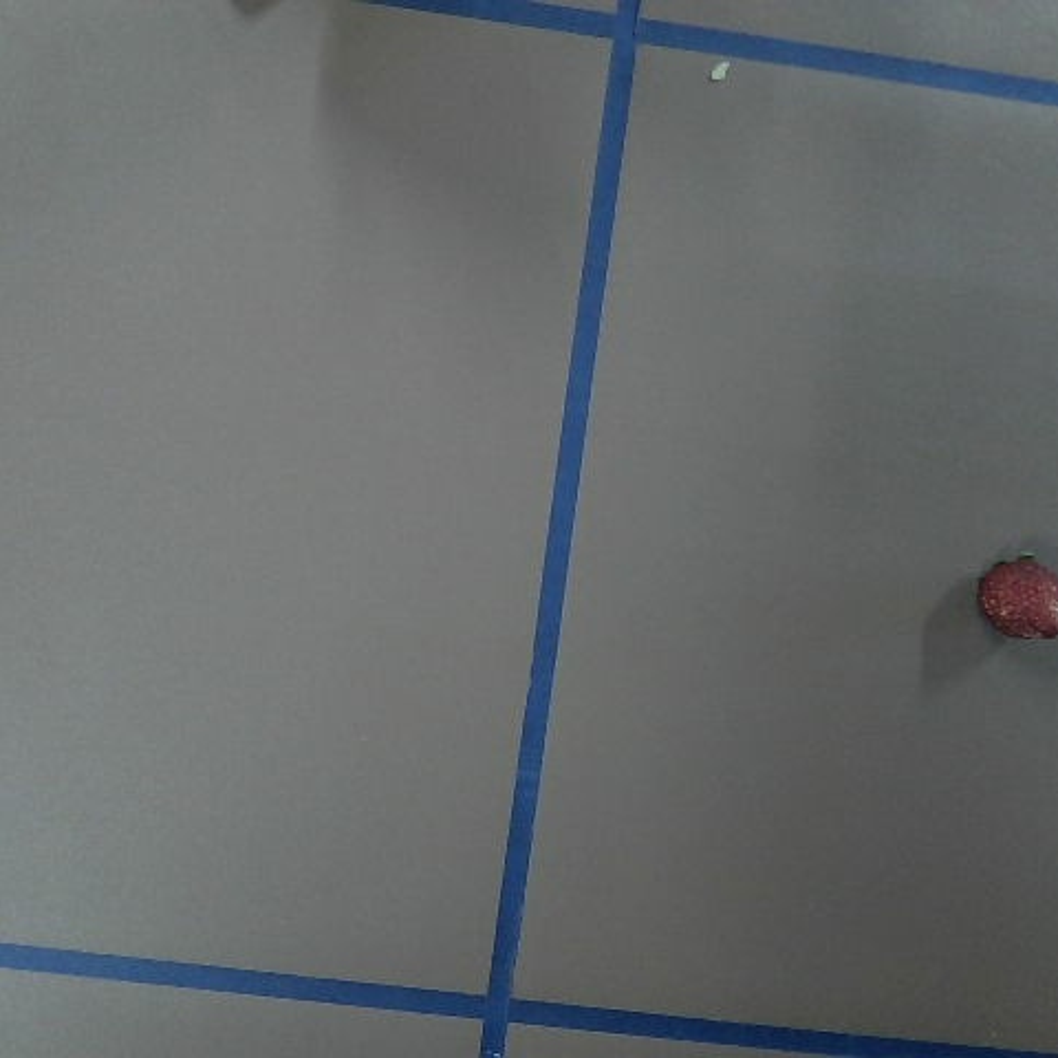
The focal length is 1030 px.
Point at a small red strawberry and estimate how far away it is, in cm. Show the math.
Position in the image: (1021, 594)
Opposite edges: (1022, 556), (1022, 638)
Span in the image = 638 − 556 = 82 px
True span ≈ 3.2 cm
Depth = focal length × true span / span in the image = 1030 × 3.2 / 82 = 40.2 cm
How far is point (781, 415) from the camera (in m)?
0.412
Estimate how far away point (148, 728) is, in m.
0.406
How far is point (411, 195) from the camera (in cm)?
40.3
